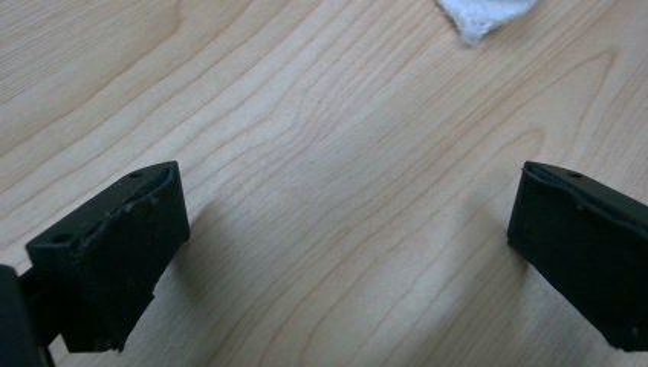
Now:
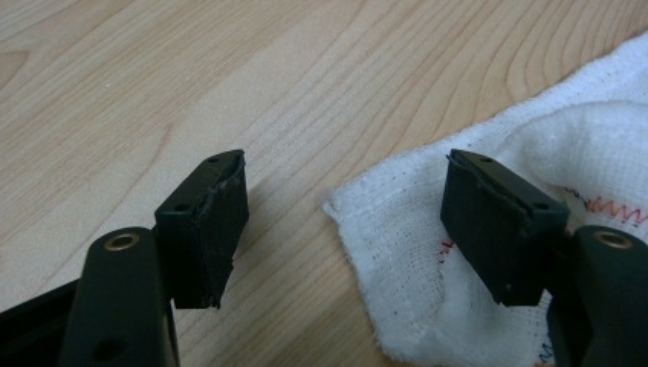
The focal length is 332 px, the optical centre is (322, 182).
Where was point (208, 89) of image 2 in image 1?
out of view
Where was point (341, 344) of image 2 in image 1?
out of view
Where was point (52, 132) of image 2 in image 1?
out of view
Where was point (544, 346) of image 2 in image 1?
out of view
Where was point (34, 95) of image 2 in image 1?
out of view
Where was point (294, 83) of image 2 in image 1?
out of view
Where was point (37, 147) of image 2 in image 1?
out of view
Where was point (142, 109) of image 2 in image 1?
out of view
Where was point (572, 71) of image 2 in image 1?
out of view
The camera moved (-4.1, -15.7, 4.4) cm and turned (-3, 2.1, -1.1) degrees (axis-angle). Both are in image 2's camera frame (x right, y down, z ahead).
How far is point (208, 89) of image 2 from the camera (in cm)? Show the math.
Same point in image 1: out of view, so can't triangulate
Depth ≈ 11.8 cm
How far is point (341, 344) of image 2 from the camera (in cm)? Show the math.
Same point in image 1: out of view, so can't triangulate
Depth ≈ 9.2 cm
